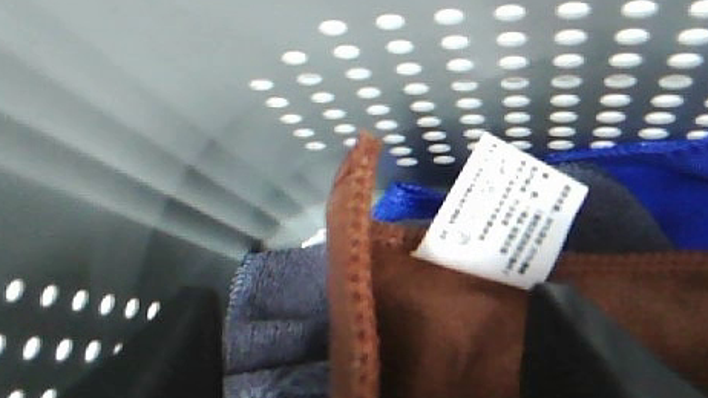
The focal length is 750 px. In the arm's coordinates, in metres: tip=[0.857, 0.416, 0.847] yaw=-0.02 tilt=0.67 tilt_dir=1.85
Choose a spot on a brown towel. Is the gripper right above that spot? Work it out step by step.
Brown towel: pixel (449, 391)
Going straight down, the gripper lands at: (377, 341)
Gap right in the image: about 0.010 m
Gap up in the image: about -0.008 m
Image right, in the arm's axes = (cos(yaw), sin(yaw)) = (cos(-0.02), sin(-0.02)) = (1.000, -0.020)
Image up, in the arm's axes = (-sin(yaw), cos(yaw)) = (0.020, 1.000)
Move = gap right * image right + gap up * image up = 0.010 * (1.000, -0.020) + (-0.008) * (0.020, 1.000) = (0.010, -0.008) m
Goal = tip + move = (0.857, 0.416) + (0.010, -0.008) = (0.867, 0.408) m
Length of the move = sqrt(0.010^2 + (-0.008)^2) = 0.013 m
Lined up (within 0.02 m)? 0.013 < 0.02, so yes
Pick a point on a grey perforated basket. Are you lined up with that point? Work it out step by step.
Grey perforated basket: pixel (114, 40)
Going straight down, the gripper lands at: (377, 341)
Gap right in the image: about -0.042 m
Gap up in the image: about 0.050 m
Image right, in the arm's axes = (cos(yaw), sin(yaw)) = (cos(-0.02), sin(-0.02)) = (1.000, -0.020)
Image up, in the arm's axes = (-sin(yaw), cos(yaw)) = (0.020, 1.000)
Move = gap right * image right + gap up * image up = -0.042 * (1.000, -0.020) + 0.050 * (0.020, 1.000) = (-0.041, 0.051) m
Goal = tip + move = (0.857, 0.416) + (-0.041, 0.051) = (0.816, 0.467) m
Length of the move = sqrt((-0.041)^2 + 0.051^2) = 0.065 m
Lined up (within 0.02 m)? 0.065 >= 0.02, so no
